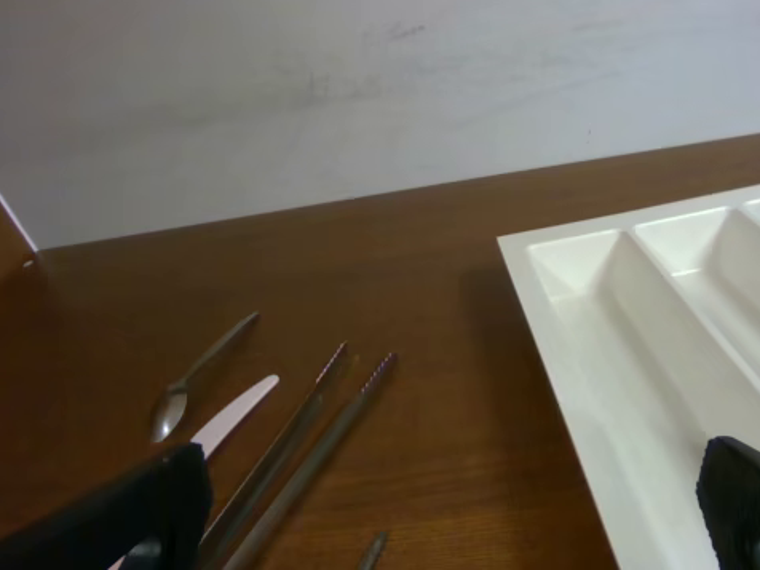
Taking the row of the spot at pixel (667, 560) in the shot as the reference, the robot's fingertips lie above it.
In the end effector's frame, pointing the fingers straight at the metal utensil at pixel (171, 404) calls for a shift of 20.0 cm to the left and 16.1 cm down.
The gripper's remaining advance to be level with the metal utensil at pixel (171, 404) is 21.4 cm.
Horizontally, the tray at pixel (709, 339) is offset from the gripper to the right.
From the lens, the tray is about 28.4 cm away.
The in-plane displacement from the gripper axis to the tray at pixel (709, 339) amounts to 13.8 cm to the right and 8.0 cm down.
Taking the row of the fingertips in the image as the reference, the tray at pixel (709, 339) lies above it.
